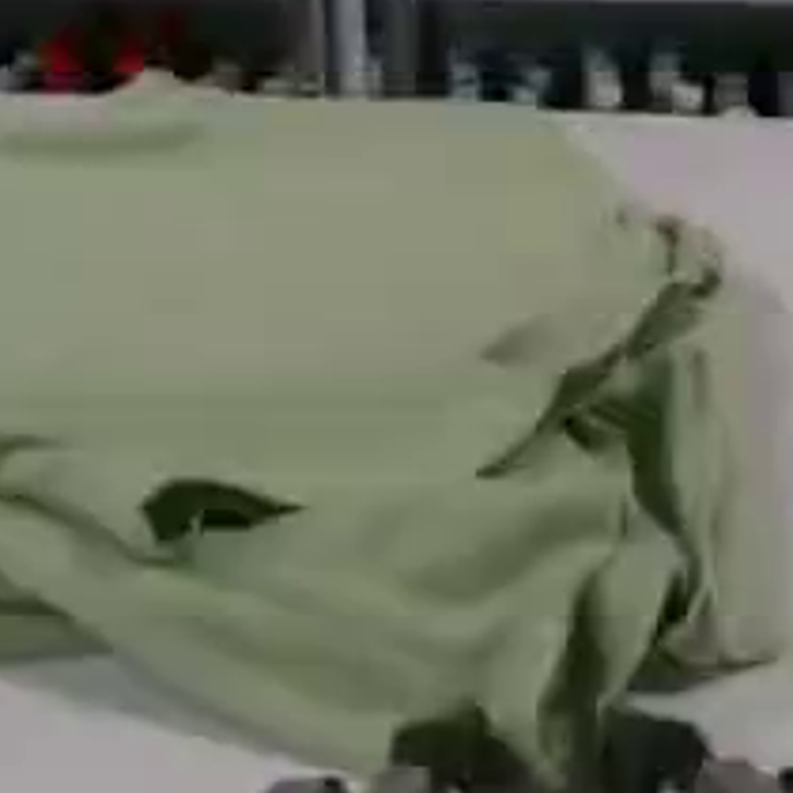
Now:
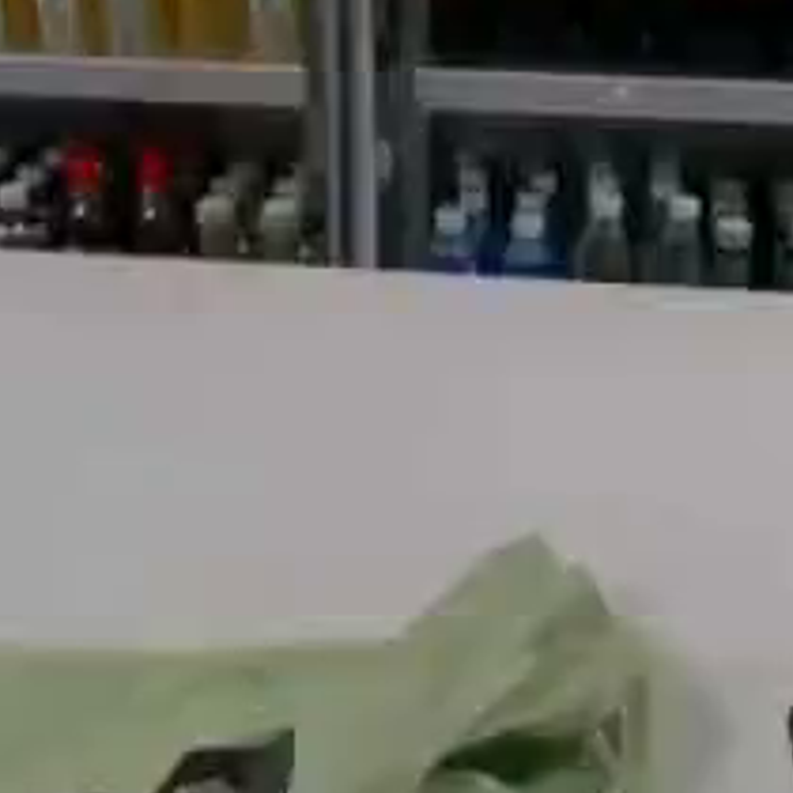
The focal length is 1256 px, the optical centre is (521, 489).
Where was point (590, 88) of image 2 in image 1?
out of view
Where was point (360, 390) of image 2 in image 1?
[372, 216]
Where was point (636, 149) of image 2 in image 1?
[637, 41]
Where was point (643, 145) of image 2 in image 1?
[644, 37]
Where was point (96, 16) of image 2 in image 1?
out of view
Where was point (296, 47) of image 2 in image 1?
out of view
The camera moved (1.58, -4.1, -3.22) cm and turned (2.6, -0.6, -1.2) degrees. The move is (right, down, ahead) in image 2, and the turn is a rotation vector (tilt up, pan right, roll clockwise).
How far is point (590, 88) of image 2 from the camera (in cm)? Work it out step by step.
In image 1: out of view, so can't triangulate
Depth: about 123.1 cm
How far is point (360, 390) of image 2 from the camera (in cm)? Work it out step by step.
In image 1: (372, 216)
Lens distortion: small
With the camera's turn undone = (372, 216) rotated by (-2.6, 0.6, 1.2) degrees = (392, 273)
Shift in y = 273 - 390 = -117 px
Pixels from centre = 273 - 489 = -216 px
Depth = (focal length * move down - pixels from centre * move ahead) / shift = (1256 * (-4.1) - (-216) * (-3.22)) / (-117) = (-5149.6 - 695.52) / (-117) = -5845.12 / (-117) = 50.0 cm
